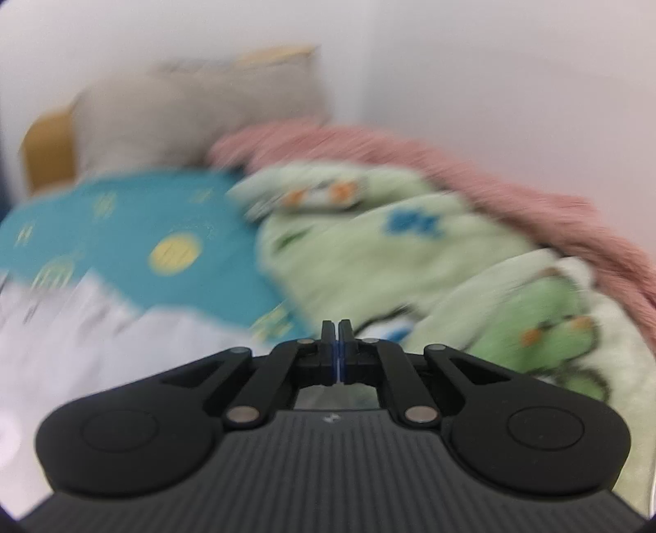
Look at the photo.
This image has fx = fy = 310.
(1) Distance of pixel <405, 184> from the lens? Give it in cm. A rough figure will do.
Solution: 35 centimeters
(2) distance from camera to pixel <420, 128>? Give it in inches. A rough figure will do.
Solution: 28 inches
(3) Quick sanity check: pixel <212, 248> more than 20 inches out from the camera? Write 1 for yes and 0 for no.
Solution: 0
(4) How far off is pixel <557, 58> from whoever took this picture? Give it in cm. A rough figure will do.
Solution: 32 centimeters
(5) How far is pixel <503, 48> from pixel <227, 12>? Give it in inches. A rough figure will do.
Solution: 28 inches
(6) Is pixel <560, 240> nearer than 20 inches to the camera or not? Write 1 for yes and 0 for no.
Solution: 1
